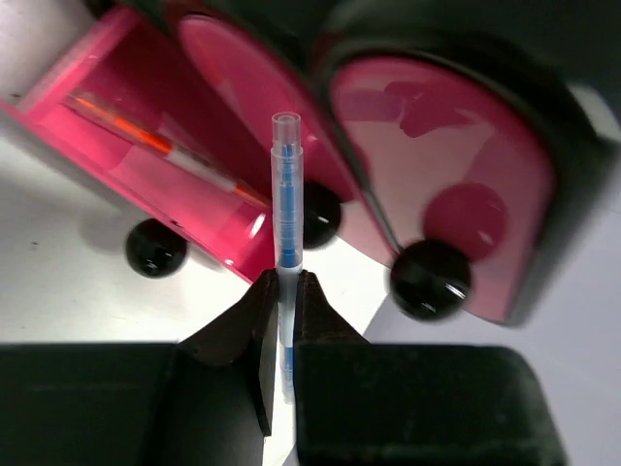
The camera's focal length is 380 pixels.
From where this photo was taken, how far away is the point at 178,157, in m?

0.190 m

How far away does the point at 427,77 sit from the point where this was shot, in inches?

2.7 in

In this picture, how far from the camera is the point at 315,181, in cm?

16.0 cm

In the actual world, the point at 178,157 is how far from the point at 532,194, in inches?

6.3 in

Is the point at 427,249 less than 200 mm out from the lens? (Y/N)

Y

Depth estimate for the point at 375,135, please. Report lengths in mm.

96 mm

